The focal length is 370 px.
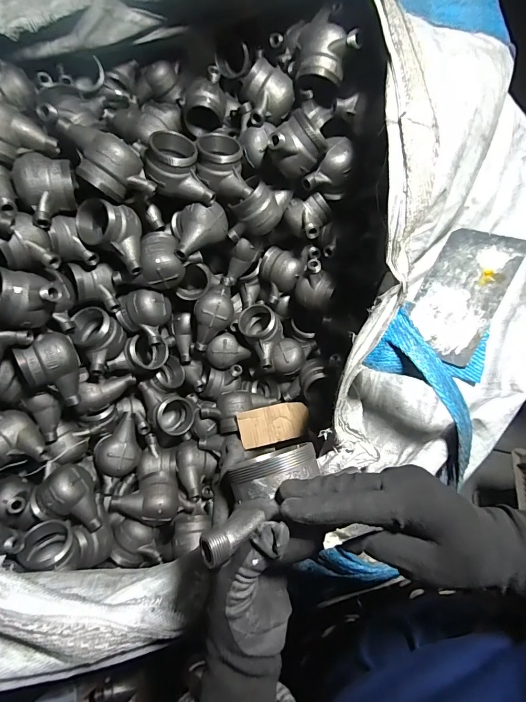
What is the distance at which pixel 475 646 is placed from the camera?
26.6 cm

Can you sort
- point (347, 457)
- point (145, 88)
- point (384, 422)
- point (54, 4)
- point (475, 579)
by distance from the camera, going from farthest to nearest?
point (145, 88), point (54, 4), point (384, 422), point (347, 457), point (475, 579)

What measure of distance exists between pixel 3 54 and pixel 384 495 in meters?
0.93

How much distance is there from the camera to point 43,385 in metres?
0.62

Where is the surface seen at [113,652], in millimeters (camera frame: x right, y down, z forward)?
(-155, 312, 381)

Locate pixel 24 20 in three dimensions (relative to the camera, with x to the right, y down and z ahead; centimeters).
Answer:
(-40.3, -56.0, 62.8)

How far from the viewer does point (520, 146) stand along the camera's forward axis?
61.7 centimetres

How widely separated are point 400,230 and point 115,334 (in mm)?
520

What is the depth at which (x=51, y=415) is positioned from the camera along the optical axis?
673mm

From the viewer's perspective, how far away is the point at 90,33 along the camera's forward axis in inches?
28.29

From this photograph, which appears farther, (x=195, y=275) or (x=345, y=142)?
(x=195, y=275)

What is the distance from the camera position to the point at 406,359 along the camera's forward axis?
0.47m

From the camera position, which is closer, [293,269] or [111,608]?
[111,608]

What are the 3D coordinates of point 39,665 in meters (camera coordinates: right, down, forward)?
(-0.228, 0.320, 0.376)

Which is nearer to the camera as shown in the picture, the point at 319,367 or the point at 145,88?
the point at 319,367

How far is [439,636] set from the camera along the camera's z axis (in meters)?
0.31

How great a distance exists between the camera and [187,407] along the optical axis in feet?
2.63

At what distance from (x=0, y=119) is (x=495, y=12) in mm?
774

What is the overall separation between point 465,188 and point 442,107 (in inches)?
5.12

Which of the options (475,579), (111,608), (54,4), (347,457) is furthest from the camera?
(54,4)

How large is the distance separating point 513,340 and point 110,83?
920 millimetres

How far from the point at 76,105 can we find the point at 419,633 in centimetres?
84.9

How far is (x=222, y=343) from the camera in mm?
798
